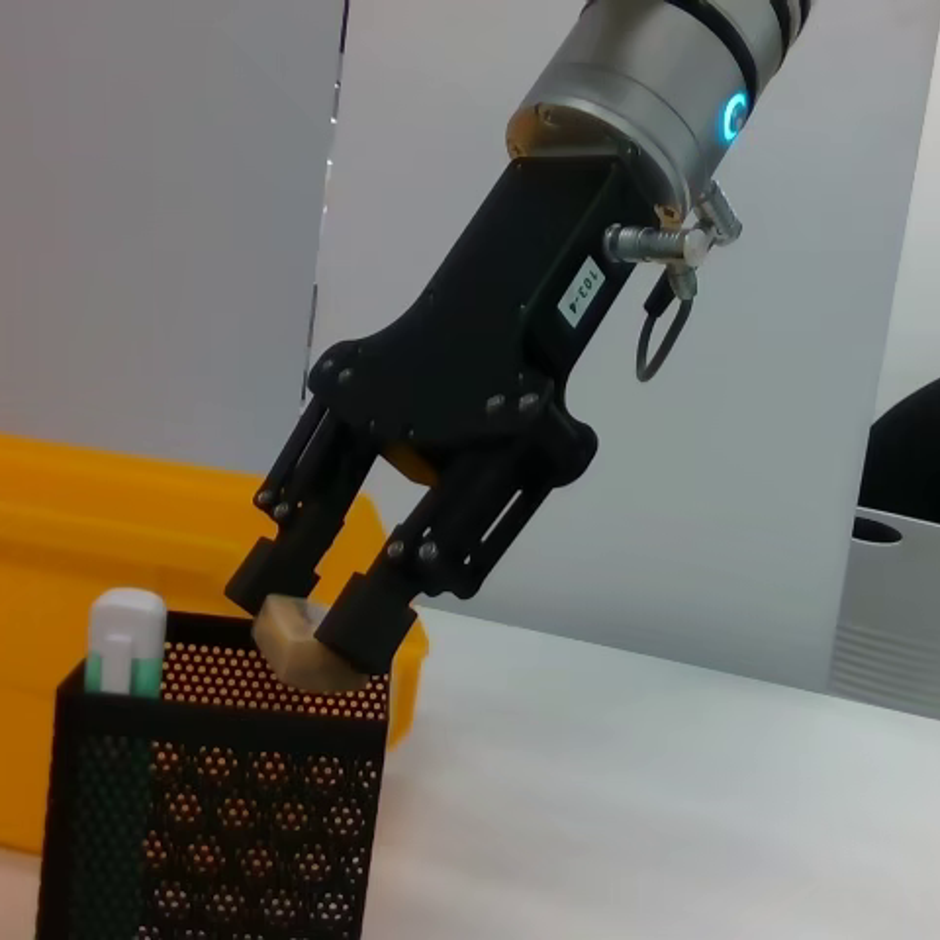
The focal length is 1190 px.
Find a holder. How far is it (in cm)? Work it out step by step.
Location: (218, 801)
Endpoints: (49, 770), (378, 799)
Size in pixels = √((378 − 49)² + (799 − 770)²) = 330 px
Real size ≈ 6.9 cm
Depth = focal length × real size / size in pixels = 1190 × 6.9 / 330 = 24.9 cm
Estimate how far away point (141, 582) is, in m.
0.384
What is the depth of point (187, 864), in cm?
26.1
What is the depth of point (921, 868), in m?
0.503
